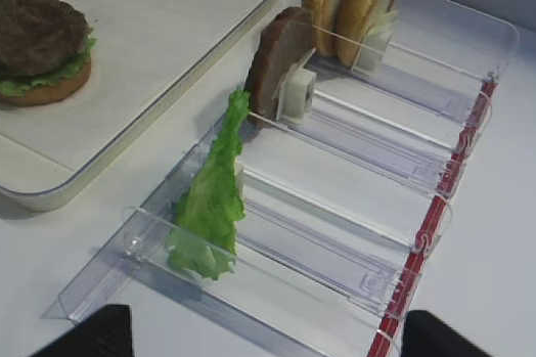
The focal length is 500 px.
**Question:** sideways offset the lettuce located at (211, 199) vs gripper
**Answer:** left 3.3 cm

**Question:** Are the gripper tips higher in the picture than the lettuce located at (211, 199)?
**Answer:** no

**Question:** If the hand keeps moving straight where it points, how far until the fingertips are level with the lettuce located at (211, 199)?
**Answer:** ~15.8 cm

